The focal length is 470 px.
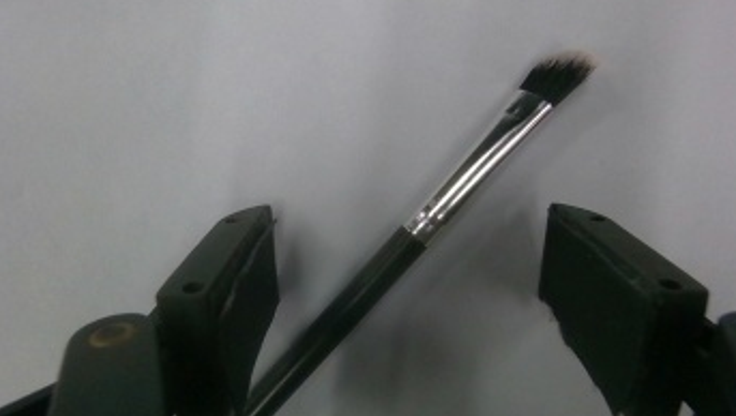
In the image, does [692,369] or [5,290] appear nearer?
[692,369]

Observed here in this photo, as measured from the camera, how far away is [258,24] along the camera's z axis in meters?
0.102

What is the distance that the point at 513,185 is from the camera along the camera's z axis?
0.107m

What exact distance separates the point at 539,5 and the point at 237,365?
0.098 meters

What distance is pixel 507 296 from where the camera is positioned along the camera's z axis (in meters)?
0.107

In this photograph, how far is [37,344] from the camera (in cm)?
10.1

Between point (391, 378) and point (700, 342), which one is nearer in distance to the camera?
point (700, 342)

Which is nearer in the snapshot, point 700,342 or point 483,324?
point 700,342

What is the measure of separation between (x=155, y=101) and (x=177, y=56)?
1.1cm

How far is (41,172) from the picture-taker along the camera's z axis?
101 millimetres

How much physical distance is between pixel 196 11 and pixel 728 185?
0.424 feet

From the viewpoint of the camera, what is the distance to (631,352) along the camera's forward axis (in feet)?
0.213

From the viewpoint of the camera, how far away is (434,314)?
10.6cm

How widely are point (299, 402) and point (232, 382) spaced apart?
43 mm

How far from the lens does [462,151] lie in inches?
4.16

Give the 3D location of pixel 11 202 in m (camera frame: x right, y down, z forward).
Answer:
(-0.078, -0.001, 0.100)

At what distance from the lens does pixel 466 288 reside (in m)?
0.107

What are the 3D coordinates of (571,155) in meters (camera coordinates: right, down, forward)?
(0.047, -0.012, 0.107)

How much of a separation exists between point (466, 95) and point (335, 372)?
0.069 metres

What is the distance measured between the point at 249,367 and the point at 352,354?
35mm

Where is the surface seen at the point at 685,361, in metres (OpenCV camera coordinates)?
(0.043, 0.021, 0.063)
